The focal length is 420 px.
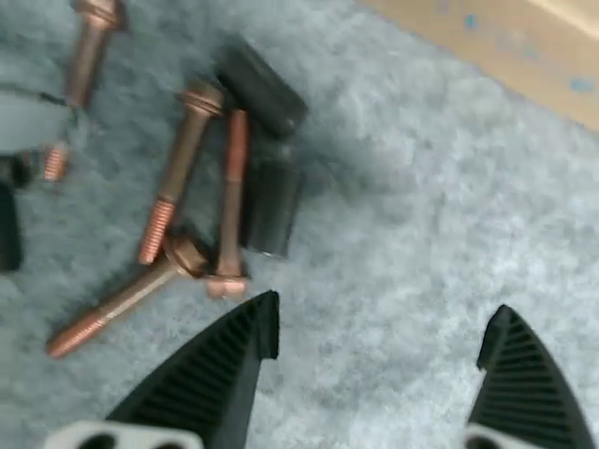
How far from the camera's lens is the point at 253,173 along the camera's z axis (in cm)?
17.3

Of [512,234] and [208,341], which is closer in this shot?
[208,341]

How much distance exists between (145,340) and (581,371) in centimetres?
18.3

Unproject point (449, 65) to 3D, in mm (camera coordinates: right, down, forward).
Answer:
(57, -66, 174)

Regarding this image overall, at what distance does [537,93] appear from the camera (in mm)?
169

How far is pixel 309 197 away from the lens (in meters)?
0.174

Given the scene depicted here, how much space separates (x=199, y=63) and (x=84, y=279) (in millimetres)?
100

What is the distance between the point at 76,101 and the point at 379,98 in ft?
0.392

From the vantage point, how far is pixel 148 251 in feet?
0.547

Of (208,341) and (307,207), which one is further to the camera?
(307,207)

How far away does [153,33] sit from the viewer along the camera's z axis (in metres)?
0.171

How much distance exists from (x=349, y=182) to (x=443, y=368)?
0.087 m

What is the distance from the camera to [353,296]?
17.6 centimetres

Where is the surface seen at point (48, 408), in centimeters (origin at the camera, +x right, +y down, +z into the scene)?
(-10.9, 7.6, 17.4)

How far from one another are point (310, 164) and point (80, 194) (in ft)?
0.311

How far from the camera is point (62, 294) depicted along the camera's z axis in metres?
0.174

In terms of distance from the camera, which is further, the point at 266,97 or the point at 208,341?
the point at 266,97

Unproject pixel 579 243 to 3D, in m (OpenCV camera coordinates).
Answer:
(0.112, 0.008, 0.177)

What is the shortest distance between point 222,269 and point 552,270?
0.136 m

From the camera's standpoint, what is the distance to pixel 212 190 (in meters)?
0.173

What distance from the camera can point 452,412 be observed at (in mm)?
178
